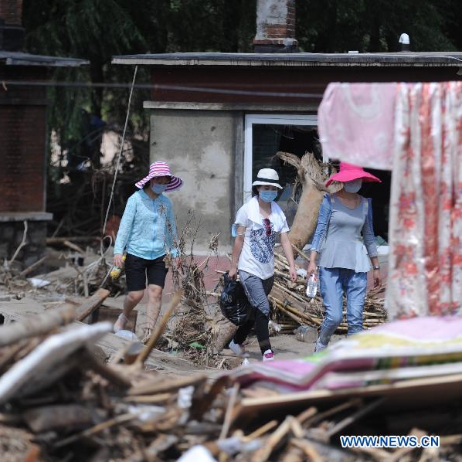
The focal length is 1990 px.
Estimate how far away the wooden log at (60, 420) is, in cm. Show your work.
Opposite edges: (24, 421), (96, 414)
Physical size ≈ 34.8 cm
Size in the image = √((96 − 24)² + (421 − 414)²) = 72 px
Distance = focal length × physical size / size in the image = 1990 × 34.8 / 72 = 961.8 cm
